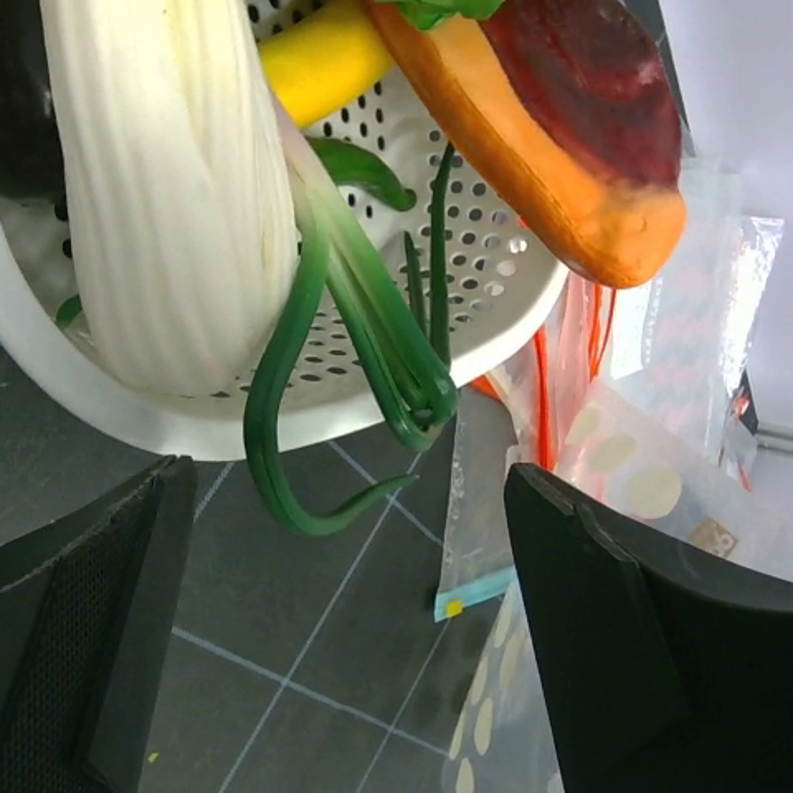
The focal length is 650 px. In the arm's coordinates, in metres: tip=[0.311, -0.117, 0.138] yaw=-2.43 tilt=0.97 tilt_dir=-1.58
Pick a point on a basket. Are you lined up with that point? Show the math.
Basket: at (506, 281)
Where the gripper would land, going straight down: (253, 447)
Offset right in the image ≈ 0.139 m
Offset up in the image ≈ 0.041 m
Image right, in the arm's axes = (cos(yaw), sin(yaw)) = (cos(-2.43), sin(-2.43)) = (-0.757, -0.653)
Image up, in the arm's axes = (-sin(yaw), cos(yaw)) = (0.653, -0.757)
Move = offset right × image right + offset up × image up = 0.139 × (-0.757, -0.653) + 0.041 × (0.653, -0.757) = (-0.078, -0.122) m
Target = tip + move = (0.311, -0.117) + (-0.078, -0.122) = (0.233, -0.239) m
Length of the move = √((-0.078)² + (-0.122)²) = 0.145 m
Lined up (within 0.02 m)? 0.145 ≥ 0.02, so no
